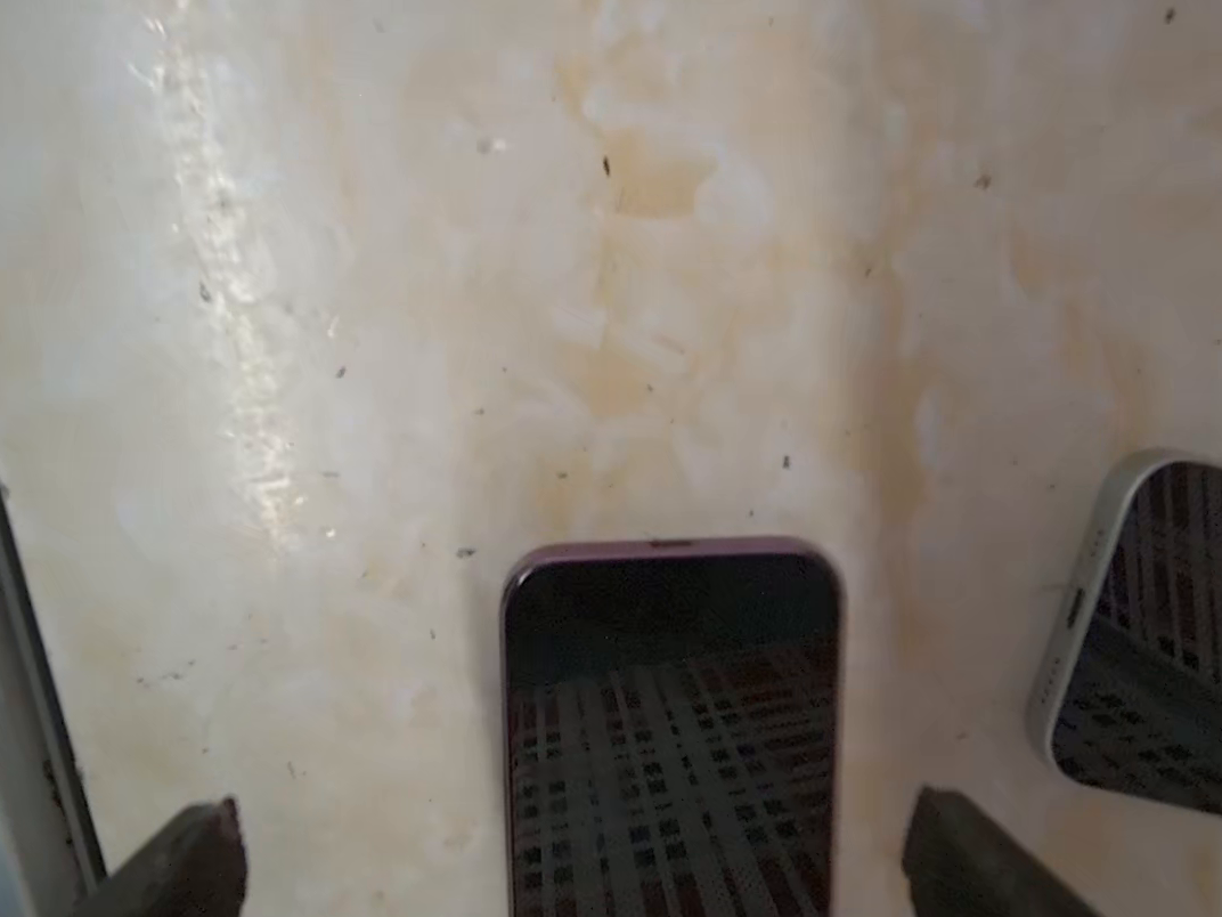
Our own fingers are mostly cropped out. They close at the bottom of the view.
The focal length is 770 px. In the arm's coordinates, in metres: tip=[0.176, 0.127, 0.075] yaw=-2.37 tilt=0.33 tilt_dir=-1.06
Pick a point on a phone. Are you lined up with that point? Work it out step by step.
Phone: at (671, 649)
Spot straight below the gripper: (538, 634)
Error right in the picture ≈ 0.029 m
Error up in the picture ≈ -0.003 m
Picture right, in the arm's axes = (cos(yaw), sin(yaw)) = (cos(-2.37), sin(-2.37)) = (-0.717, -0.697)
Picture up, in the arm's axes = (-sin(yaw), cos(yaw)) = (0.697, -0.717)
Move = error right × picture right + error up × picture up = 0.029 × (-0.717, -0.697) + (-0.003) × (0.697, -0.717) = (-0.023, -0.018) m
Goal = tip + move = (0.176, 0.127) + (-0.023, -0.018) = (0.153, 0.109) m
Length of the move = √((-0.023)² + (-0.018)²) = 0.029 m
Lined up (within 0.02 m)? 0.029 ≥ 0.02, so no
